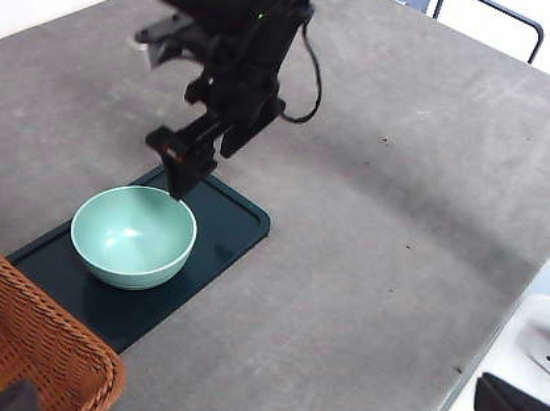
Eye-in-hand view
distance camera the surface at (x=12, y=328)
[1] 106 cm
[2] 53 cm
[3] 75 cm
2
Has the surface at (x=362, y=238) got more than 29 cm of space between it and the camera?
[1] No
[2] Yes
2
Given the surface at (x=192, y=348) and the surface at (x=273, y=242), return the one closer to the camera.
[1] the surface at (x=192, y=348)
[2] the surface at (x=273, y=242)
1
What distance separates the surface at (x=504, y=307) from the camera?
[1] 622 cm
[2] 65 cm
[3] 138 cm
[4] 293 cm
2
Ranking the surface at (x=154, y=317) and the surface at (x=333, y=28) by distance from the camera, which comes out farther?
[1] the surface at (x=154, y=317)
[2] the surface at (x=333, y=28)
2
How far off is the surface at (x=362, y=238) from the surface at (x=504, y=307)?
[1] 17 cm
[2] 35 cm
1
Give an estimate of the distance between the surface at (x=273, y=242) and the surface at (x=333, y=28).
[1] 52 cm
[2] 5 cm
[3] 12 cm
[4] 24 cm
1
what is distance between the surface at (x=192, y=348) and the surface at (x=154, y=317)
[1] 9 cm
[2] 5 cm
2
